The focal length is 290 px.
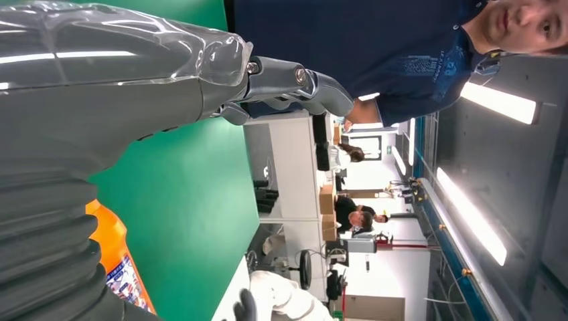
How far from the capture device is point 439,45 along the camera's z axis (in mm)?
663

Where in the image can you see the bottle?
[121, 268]

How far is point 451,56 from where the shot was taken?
2.211 feet
